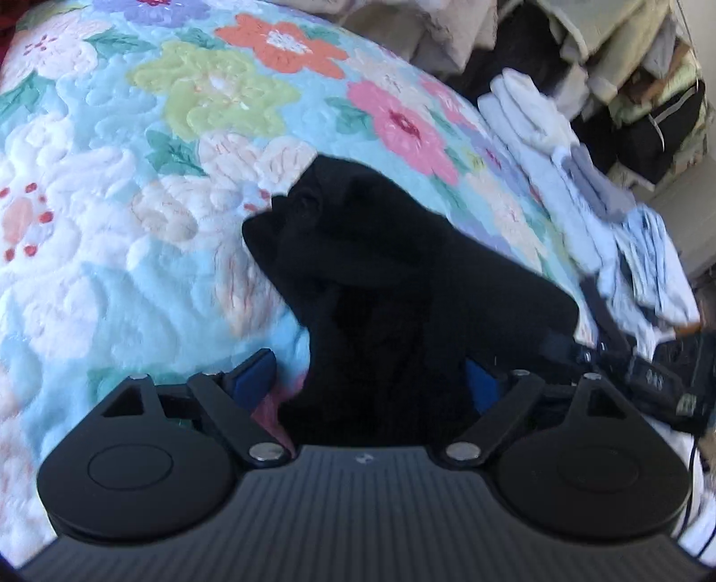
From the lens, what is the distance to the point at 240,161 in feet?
0.632

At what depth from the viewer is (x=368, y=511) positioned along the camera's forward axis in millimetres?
47

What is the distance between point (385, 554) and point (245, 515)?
0.024 meters

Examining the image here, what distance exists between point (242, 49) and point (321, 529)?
372 mm

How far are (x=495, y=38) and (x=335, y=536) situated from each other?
1.097 m

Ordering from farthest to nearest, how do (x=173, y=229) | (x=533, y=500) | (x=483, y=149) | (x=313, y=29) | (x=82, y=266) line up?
(x=483, y=149) > (x=313, y=29) > (x=173, y=229) > (x=82, y=266) > (x=533, y=500)

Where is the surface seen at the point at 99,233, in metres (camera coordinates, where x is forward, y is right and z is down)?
(0.117, -0.120, -0.020)

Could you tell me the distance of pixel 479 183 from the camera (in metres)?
0.402

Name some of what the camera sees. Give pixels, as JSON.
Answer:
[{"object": "black garment", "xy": [403, 286]}]

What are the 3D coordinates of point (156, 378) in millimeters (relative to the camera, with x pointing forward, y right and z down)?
(107, -80, 39)

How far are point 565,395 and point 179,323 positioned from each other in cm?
14.1

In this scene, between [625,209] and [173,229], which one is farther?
[625,209]

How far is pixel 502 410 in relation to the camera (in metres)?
0.072

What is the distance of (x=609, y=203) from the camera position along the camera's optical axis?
1.445ft

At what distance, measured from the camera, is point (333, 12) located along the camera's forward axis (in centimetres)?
49.4

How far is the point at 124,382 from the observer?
7.8cm

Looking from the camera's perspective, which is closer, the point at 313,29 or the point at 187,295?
the point at 187,295

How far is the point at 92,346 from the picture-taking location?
0.095 m
